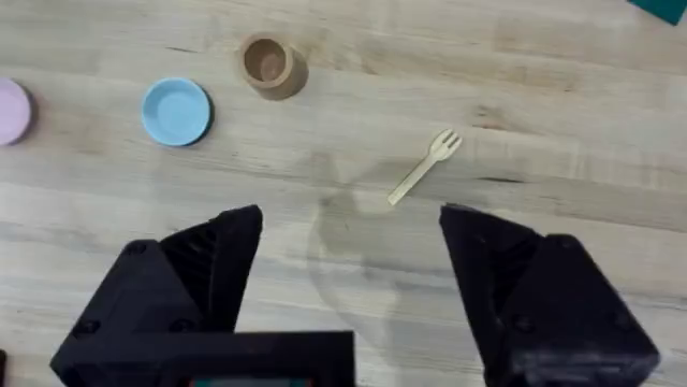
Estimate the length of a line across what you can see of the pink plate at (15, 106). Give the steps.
Real size ~ 6.7 cm
Edges: (15, 83), (15, 141)
Apparent size = 141 - 83 = 58 px
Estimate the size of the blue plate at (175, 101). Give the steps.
Real size ~ 7.6 cm
Edges: (176, 79), (176, 145)
Apparent size = 145 - 79 = 66 px
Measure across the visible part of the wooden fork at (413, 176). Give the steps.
Real size ~ 11.0 cm
Edges: (389, 201), (455, 134)
Apparent size = sqrt((455 - 389)**2 + (201 - 134)**2) = 94 px
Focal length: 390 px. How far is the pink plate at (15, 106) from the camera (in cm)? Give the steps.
Depth = focal length * real size / apparent size = 390 * 6.7 / 58 = 45.1 cm
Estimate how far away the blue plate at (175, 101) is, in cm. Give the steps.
Depth = focal length * real size / apparent size = 390 * 7.6 / 66 = 44.9 cm
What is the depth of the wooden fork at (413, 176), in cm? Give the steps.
Depth = focal length * real size / apparent size = 390 * 11.0 / 94 = 45.6 cm
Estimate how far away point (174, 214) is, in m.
0.46
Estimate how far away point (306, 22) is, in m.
0.46
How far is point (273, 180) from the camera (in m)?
0.46
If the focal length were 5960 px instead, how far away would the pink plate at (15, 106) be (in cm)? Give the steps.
Depth = focal length * real size / apparent size = 5960 * 6.7 / 58 = 688.5 cm
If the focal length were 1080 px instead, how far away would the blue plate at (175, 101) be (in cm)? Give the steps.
Depth = focal length * real size / apparent size = 1080 * 7.6 / 66 = 124.4 cm
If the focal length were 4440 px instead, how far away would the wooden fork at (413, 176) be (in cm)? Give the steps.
Depth = focal length * real size / apparent size = 4440 * 11.0 / 94 = 519.6 cm
